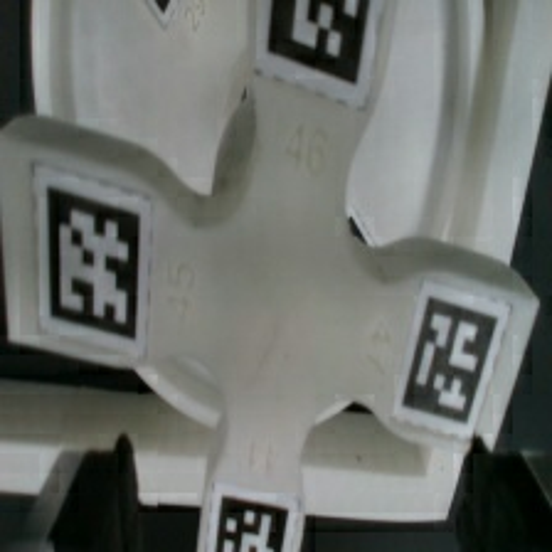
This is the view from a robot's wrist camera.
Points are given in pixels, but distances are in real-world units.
The Euclidean distance from the point at (304, 52) to the point at (437, 481) measures 193 millimetres.
The point at (422, 269) lies at roughly 96 millimetres from the camera.
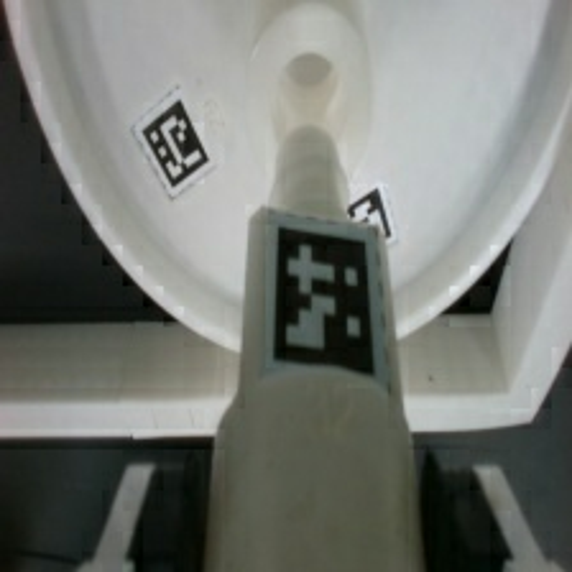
The Euclidean distance from the point at (448, 65) to the point at (501, 379) measures 107 millimetres.
The point at (486, 60) lies at roughly 160 millimetres from the camera.
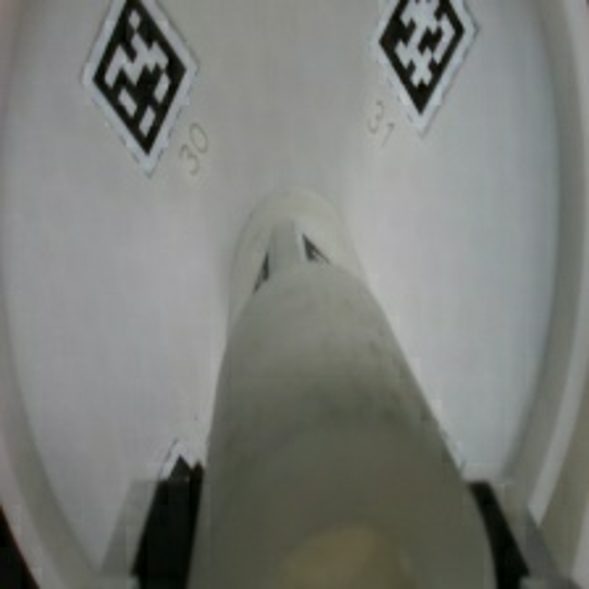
The Euclidean distance from the point at (195, 424) to the point at (443, 38) measures 111 millimetres.
The point at (308, 138) lies at roughly 135 millimetres from the camera.
